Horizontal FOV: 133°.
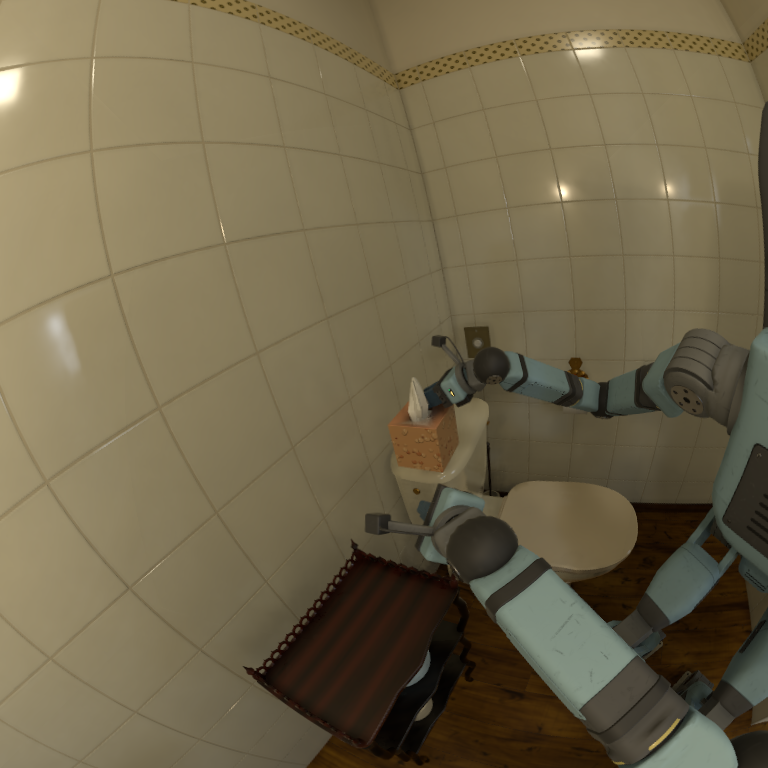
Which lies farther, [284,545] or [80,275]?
[284,545]

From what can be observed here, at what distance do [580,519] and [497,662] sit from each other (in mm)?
602

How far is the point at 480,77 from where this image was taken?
2.588 feet

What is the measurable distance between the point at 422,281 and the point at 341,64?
0.791m

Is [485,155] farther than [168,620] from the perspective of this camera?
Yes

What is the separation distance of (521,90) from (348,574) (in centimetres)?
151.8

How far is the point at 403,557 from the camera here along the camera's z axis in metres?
1.019

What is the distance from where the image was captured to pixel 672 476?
3.452ft

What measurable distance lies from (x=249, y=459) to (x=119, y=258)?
0.384 meters

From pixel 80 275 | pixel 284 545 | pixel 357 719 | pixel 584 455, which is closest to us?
pixel 80 275

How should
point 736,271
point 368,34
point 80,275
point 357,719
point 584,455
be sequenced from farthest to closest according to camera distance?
point 584,455 > point 368,34 > point 736,271 > point 357,719 > point 80,275

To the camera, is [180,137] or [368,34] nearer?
[180,137]

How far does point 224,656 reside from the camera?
0.426 m

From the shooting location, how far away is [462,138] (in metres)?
0.950

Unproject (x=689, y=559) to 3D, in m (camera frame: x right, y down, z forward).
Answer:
(0.657, 0.377, 0.417)

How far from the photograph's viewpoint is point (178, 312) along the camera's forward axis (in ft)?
1.346

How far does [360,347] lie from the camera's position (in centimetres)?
79.7

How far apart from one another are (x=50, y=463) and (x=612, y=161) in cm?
152.0

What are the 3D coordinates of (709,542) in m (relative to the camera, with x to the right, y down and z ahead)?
(1.482, 0.722, 0.845)

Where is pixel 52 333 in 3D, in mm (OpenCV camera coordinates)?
(-401, -61, 251)

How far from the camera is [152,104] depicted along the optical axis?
0.960 ft

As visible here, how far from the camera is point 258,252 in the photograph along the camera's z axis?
0.527 m

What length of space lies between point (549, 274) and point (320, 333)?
865mm
